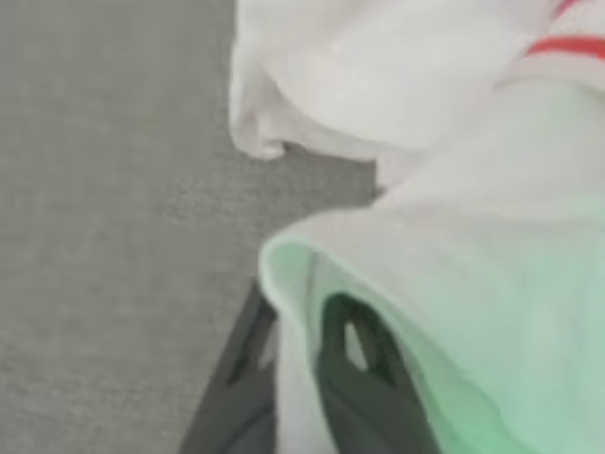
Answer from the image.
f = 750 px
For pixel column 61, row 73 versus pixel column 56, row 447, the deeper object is pixel column 61, row 73.
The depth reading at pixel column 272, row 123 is 19.2 centimetres.
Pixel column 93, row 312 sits 19.0 centimetres from the camera.
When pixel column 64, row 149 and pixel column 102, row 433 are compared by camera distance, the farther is pixel column 64, row 149.
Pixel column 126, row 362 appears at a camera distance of 18.3 centimetres.
